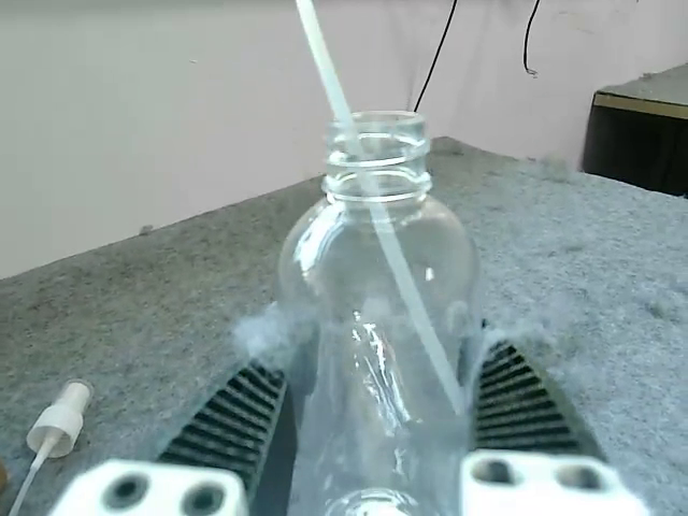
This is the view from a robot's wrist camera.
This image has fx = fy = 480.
further back: the point at <548, 402> or the point at <41, 129> - The point at <41, 129>
the point at <115, 426> to the point at <41, 129> straight line - 9.7 inches
the point at <43, 384> camera distance - 12.2 inches
true distance the point at <504, 415> to the point at <68, 54> - 16.4 inches
sensor-to-point at <115, 426> distance - 11.0 inches
